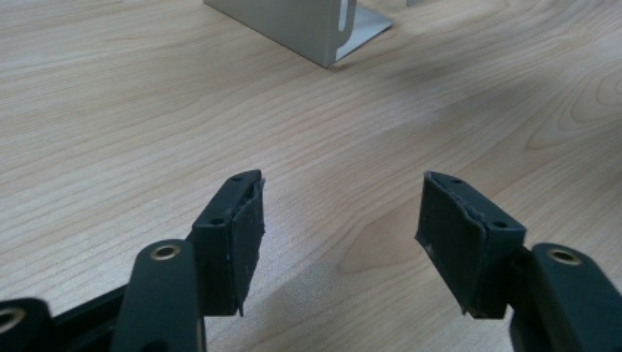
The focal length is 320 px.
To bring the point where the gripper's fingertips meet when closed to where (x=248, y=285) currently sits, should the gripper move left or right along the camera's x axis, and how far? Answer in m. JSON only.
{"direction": "left", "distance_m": 0.026}

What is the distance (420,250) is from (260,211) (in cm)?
7.5

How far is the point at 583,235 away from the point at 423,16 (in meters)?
0.202

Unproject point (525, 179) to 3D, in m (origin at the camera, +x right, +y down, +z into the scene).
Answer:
(0.108, 0.002, 0.159)

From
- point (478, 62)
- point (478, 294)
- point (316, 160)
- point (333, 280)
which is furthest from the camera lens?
point (478, 62)

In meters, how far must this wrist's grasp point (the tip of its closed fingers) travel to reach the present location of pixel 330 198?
0.035

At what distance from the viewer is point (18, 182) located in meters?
0.147

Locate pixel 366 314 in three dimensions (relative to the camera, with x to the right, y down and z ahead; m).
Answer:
(0.020, 0.051, 0.117)

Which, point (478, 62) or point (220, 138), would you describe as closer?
point (220, 138)

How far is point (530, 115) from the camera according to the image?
190 mm

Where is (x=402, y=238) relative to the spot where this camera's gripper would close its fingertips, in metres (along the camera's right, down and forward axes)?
(0.030, 0.019, 0.023)

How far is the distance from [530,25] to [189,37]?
272 mm

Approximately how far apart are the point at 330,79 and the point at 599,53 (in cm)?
20.7

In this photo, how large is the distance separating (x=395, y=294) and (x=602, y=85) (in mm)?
213

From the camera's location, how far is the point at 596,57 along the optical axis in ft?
0.763

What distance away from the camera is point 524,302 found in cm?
6.5

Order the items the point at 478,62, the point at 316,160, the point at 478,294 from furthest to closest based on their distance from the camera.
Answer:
1. the point at 478,62
2. the point at 316,160
3. the point at 478,294

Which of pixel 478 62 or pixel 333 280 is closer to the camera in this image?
pixel 333 280

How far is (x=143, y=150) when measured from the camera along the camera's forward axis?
0.162m

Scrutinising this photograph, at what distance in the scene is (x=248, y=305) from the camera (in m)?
0.117

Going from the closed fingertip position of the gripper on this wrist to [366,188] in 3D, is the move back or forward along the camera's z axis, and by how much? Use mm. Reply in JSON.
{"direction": "forward", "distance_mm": 39}

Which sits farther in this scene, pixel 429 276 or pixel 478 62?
pixel 478 62

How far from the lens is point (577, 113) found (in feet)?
0.632

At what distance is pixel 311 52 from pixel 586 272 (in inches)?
7.43

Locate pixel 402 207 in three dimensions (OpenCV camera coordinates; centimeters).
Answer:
(4.2, 1.4, 14.7)

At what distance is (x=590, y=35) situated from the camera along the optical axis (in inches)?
9.96

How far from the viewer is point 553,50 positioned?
0.779 ft
